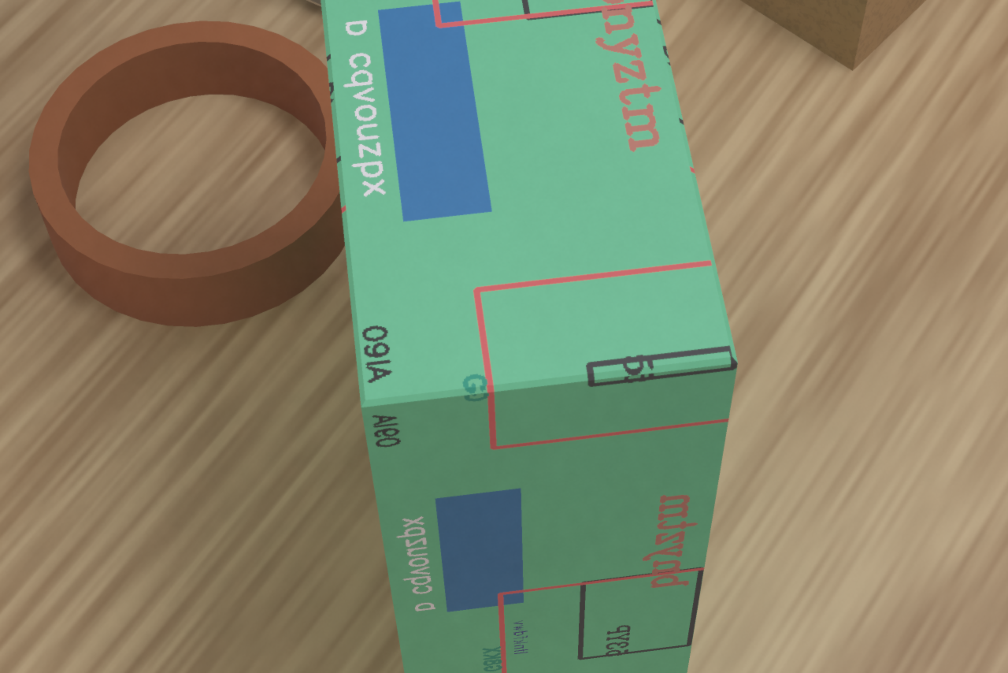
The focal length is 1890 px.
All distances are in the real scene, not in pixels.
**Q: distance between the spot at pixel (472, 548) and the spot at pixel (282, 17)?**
Roughly 29.1 cm.

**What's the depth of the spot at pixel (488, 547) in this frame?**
I'd say 34.5 cm.

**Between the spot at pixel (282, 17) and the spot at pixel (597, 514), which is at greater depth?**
My answer is the spot at pixel (282, 17).

